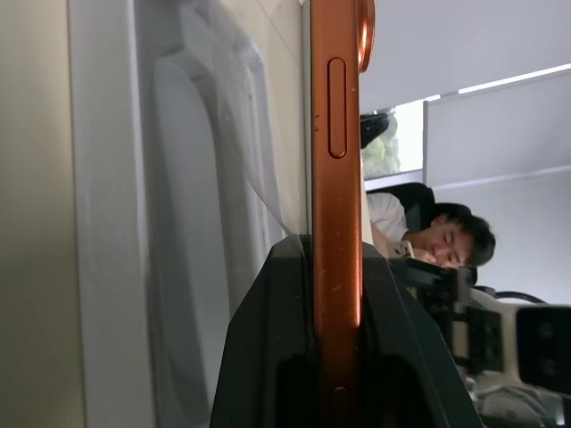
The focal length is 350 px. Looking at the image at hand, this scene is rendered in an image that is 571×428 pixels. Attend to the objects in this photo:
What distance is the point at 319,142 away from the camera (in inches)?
2.57

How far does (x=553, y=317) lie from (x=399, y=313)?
0.594 ft

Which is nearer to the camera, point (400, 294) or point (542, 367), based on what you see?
point (400, 294)

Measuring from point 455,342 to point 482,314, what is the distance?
0.024 meters

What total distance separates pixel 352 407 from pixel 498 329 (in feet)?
0.620

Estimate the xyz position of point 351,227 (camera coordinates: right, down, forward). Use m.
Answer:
(0.012, 0.002, 0.065)

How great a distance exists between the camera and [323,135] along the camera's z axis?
0.066m

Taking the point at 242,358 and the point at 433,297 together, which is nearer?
the point at 242,358

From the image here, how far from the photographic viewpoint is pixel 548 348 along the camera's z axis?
18.7 cm

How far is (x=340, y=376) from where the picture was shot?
0.062 meters

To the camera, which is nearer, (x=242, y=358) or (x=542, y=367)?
(x=242, y=358)

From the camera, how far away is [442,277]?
8.62 inches

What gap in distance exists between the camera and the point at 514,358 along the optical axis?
0.199 metres

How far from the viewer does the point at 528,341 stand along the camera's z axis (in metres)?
0.197

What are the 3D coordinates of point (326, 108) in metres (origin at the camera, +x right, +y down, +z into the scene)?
(0.007, -0.020, 0.066)

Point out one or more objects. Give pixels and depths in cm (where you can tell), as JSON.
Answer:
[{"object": "phone", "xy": [337, 178], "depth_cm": 6.6}, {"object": "person", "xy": [436, 245]}]

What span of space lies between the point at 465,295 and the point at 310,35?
204 mm

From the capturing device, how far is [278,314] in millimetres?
61
